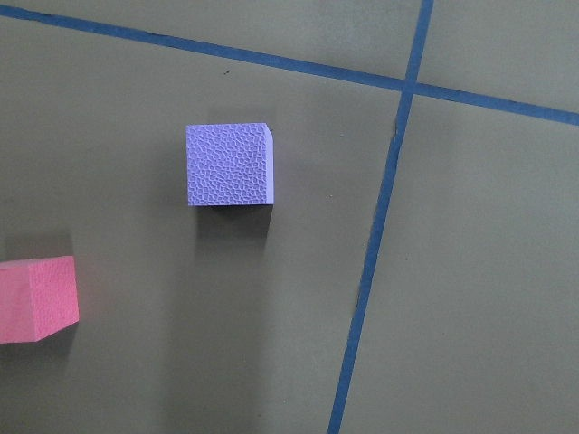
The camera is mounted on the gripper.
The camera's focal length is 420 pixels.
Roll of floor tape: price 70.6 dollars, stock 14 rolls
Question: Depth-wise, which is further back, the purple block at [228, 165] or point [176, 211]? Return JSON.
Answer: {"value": "point [176, 211]"}

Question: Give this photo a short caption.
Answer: Two colourful blocks on a surface marked with crossing lines.

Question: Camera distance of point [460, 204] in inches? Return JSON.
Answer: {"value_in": 14.2}

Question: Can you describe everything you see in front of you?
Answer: I see a plain grey surface with two blocks resting on it, one purple with a textured face and one pink at the left edge of the view. Thin blue lines cross each other towards the upper right. The blocks cast soft shadows on the surface.

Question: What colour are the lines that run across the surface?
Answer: The lines are blue.

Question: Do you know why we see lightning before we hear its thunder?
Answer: Light travels much faster than sound, so the flash reaches us first.

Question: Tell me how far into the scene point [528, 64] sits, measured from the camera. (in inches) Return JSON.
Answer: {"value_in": 13.9}

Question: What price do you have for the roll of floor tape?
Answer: 70.6 dollars

